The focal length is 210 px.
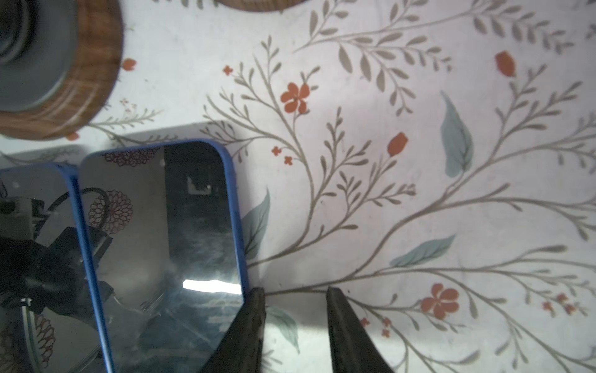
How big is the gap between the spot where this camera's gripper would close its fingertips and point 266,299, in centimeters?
1.4

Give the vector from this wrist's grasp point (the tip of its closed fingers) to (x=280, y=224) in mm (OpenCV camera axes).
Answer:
(-6, -32, 1)

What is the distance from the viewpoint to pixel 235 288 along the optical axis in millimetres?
90

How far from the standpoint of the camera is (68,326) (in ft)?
0.328

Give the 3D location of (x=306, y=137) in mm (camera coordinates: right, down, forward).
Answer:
(5, -18, 92)

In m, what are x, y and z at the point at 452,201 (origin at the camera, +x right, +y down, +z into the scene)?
(0.067, 0.008, 0.089)

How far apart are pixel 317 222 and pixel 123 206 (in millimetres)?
86

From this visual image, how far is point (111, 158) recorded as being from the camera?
0.091 m

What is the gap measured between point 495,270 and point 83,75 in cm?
19.7

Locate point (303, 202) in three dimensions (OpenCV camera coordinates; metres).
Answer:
(0.003, 0.009, 0.094)

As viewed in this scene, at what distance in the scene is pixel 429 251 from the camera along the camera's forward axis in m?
0.092

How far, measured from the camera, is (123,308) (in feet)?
0.317

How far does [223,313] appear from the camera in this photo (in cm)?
9.2

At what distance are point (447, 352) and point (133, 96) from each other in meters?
0.182

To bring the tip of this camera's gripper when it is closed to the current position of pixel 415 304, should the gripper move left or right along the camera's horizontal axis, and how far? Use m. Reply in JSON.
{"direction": "right", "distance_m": 0.055}

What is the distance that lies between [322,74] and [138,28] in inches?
3.42

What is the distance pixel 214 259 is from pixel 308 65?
0.088 m

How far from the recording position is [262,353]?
0.333 ft

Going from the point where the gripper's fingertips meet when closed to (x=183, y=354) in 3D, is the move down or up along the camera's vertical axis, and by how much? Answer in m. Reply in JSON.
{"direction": "down", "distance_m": 0.025}

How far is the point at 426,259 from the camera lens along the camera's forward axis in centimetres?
9.2

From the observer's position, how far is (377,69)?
0.288ft

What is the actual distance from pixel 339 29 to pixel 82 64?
0.112 m
